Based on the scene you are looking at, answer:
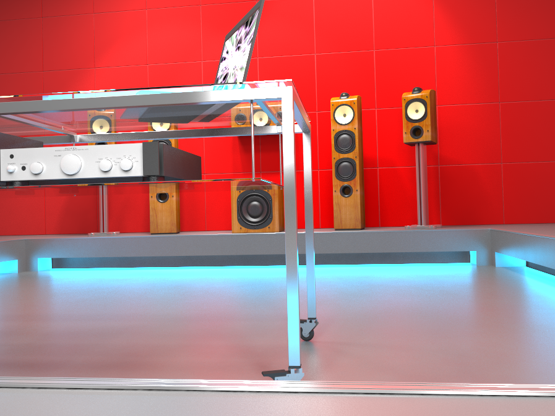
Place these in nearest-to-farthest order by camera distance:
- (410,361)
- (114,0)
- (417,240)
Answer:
(410,361) < (417,240) < (114,0)

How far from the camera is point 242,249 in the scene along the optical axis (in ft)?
13.0

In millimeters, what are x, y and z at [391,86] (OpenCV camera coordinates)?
(963, -1026, 4598)

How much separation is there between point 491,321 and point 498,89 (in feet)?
10.1

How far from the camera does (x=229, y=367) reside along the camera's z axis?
4.74ft

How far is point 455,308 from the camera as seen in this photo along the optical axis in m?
2.20

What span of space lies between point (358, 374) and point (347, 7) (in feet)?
12.9

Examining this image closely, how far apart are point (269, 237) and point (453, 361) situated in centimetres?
256

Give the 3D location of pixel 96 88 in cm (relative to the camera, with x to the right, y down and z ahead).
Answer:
(-164, -109, 495)

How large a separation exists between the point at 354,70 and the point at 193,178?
3417 mm

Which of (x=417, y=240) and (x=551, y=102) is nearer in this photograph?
(x=417, y=240)

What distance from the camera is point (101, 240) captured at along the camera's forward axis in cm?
410

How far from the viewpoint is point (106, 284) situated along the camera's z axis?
325cm

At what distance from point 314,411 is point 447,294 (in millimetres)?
2264

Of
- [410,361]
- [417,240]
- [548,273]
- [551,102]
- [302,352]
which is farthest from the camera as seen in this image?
[551,102]

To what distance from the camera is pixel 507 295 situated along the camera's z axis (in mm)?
2466

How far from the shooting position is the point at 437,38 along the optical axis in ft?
14.9

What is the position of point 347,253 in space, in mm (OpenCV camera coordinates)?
(491, 317, 3862)

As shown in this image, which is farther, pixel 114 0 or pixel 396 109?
pixel 114 0

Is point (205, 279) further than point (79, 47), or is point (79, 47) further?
point (79, 47)

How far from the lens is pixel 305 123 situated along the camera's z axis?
5.06ft

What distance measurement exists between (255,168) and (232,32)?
121 inches

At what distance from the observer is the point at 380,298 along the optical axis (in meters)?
2.48
